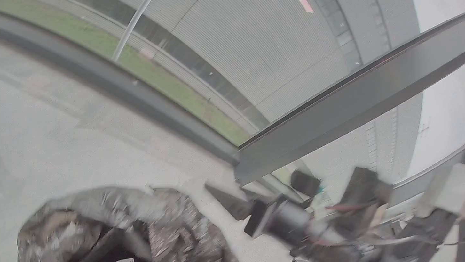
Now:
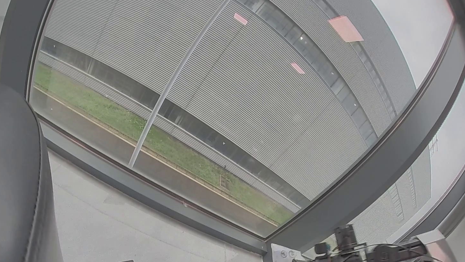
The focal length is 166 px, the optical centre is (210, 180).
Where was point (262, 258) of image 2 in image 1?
[233, 169]
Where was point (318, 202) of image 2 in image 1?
[310, 105]
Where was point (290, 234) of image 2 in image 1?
[270, 141]
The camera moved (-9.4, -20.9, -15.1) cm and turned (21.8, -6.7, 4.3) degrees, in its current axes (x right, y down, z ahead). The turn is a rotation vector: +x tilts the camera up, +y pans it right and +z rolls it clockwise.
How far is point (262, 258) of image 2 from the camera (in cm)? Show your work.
Same point in image 1: (233, 169)
Lens distortion: too large to triangulate
Depth by eye ≈ 85.3 cm
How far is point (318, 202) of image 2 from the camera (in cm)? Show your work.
Same point in image 1: (310, 105)
Lens distortion: too large to triangulate
Depth by eye ≈ 72.0 cm
